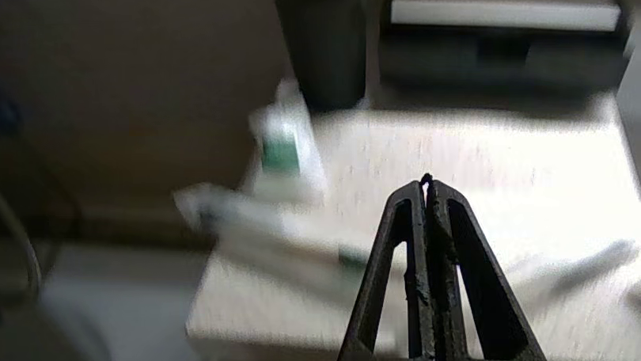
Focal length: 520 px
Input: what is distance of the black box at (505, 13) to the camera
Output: 443mm
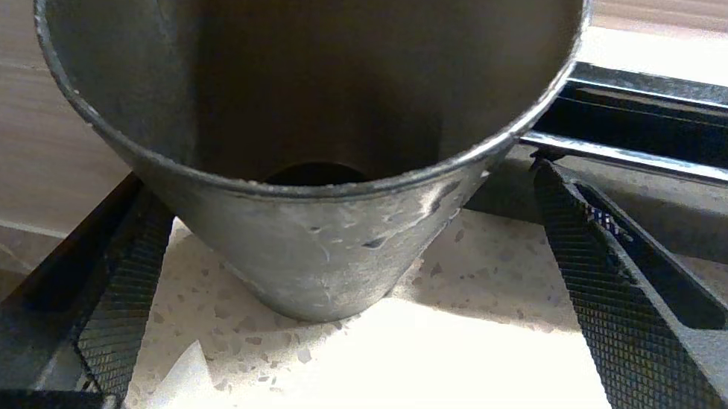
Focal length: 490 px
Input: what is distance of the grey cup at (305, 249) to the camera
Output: 67mm
